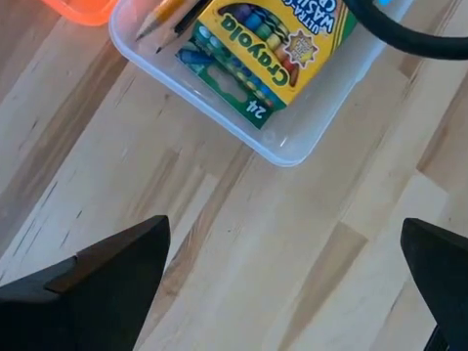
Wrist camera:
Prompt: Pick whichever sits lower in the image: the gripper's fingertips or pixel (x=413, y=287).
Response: Pixel (x=413, y=287).

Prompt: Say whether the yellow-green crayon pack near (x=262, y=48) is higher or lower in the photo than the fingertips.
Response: Higher.

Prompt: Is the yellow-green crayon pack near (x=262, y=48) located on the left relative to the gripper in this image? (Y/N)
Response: Y.

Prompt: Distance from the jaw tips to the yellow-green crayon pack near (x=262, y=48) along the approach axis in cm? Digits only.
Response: 10.4

